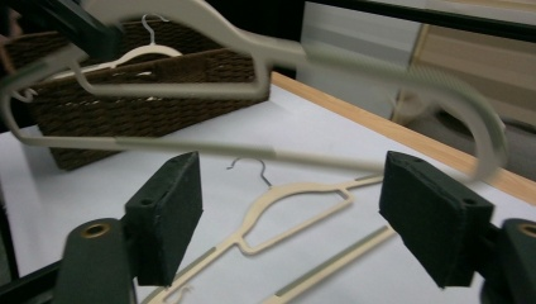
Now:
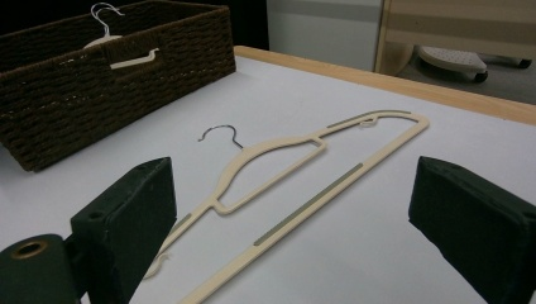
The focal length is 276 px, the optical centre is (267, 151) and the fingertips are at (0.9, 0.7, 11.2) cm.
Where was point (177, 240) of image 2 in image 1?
[199, 273]
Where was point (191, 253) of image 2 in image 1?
[213, 290]
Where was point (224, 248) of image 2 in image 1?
[245, 292]
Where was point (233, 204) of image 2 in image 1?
[257, 245]
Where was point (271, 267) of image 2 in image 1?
out of view
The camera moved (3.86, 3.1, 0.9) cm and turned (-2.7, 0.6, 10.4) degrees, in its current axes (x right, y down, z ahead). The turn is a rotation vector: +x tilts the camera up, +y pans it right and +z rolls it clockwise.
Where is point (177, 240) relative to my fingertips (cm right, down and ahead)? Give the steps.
In image 1: (199, 273)
Lens distortion: small
Corrected for the turn = (199, 273) rotated by (2.7, -0.6, -10.4) degrees = (219, 268)
Disparity in x = 219 - 177 = 42 px
Pixels from centre = 219 - 267 = -48 px
Depth = (focal length · move right - pixels from centre · move ahead) / disparity = (276 · 3.86 - (-48) · 0.9) / 42 = (1065.36 - (-43.2)) / 42 = 1108.56 / 42 = 26.4 cm
Right of the camera = (x - centre x) · depth / focal length = (177 - 267) · 26.4 / 276 = -8.6 cm
Down from the camera = (y - centre y) · depth / focal length = (240 - 151) · 26.4 / 276 = 8.5 cm
Offset = (right, down, depth) - fingertips = (-8.6, 8.5, 26.4) - (0.9, 0.7, 11.2) = (-9.5, 7.8, 15.2) cm
Would closing now pinch that exact spot? no
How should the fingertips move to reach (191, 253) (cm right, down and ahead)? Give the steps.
In image 1: (213, 290)
Lens distortion: small
Corrected for the turn = (213, 290) rotated by (2.7, -0.6, -10.4) degrees = (236, 282)
Disparity in x = 236 - 191 = 45 px
Pixels from centre = 236 - 267 = -31 px
Depth = (focal length · move right - pixels from centre · move ahead) / disparity = (276 · 3.86 - (-31) · 0.9) / 45 = (1065.36 - (-27.9)) / 45 = 1093.26 / 45 = 24.3 cm
Right of the camera = (x - centre x) · depth / focal length = (191 - 267) · 24.3 / 276 = -6.7 cm
Down from the camera = (y - centre y) · depth / focal length = (253 - 151) · 24.3 / 276 = 9.0 cm
Offset = (right, down, depth) - fingertips = (-6.7, 9.0, 24.3) - (0.9, 0.7, 11.2) = (-7.6, 8.3, 13.1) cm
Would closing now pinch that exact spot? no
